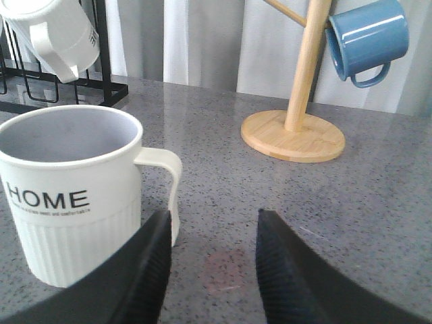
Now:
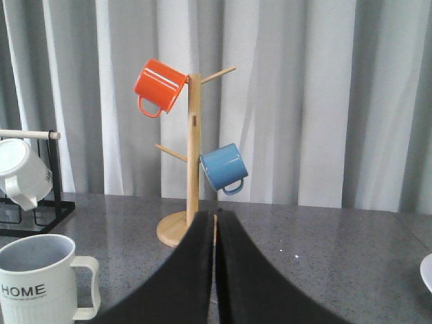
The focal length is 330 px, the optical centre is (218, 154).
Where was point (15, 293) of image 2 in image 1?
[33, 202]
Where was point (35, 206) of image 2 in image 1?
[76, 78]
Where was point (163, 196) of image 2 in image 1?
[239, 90]
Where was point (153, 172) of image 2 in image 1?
[229, 57]
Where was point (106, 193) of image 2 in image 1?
[166, 80]
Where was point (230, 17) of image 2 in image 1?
out of view
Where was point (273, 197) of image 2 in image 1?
[399, 105]
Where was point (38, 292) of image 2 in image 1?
[74, 204]
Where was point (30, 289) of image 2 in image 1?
[59, 198]
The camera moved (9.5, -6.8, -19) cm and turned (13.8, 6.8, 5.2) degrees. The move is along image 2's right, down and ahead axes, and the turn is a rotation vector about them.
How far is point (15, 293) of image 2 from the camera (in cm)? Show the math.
Match in image 1: (33, 202)
Lens distortion: small
Corrected for the turn = (33, 202) rotated by (-13.8, -6.8, -5.2) degrees = (-30, 318)
Disparity in x = -30 - 15 = -45 px
Pixels from centre = -30 - 218 = -248 px
Depth = (focal length · move right - pixels from centre · move ahead) / disparity = (330 · 9.5 - (-248) · (-19)) / (-45) = (3135 - 4712) / (-45) = -1577 / (-45) = 35.0 cm
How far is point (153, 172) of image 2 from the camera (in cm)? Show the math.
Match in image 1: (229, 57)
Lens distortion: small
Corrected for the turn = (229, 57) rotated by (-13.8, -6.8, -5.2) degrees = (185, 140)
Disparity in x = 185 - 153 = 32 px
Pixels from centre = 185 - 218 = -33 px
Depth = (focal length · move right - pixels from centre · move ahead) / disparity = (330 · 9.5 - (-33) · (-19)) / 32 = (3135 - 627) / 32 = 2508 / 32 = 78.4 cm
